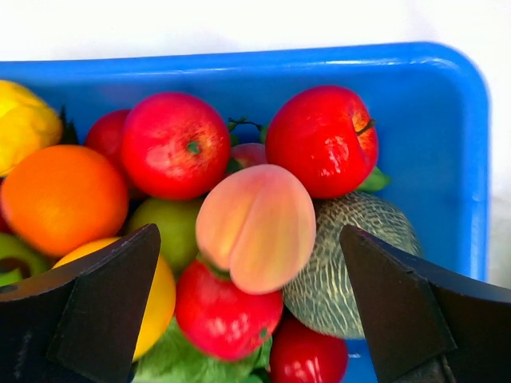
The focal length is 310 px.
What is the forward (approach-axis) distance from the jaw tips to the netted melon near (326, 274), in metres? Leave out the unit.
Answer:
0.012
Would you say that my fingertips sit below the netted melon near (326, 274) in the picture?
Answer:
no
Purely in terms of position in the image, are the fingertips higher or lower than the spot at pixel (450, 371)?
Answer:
higher
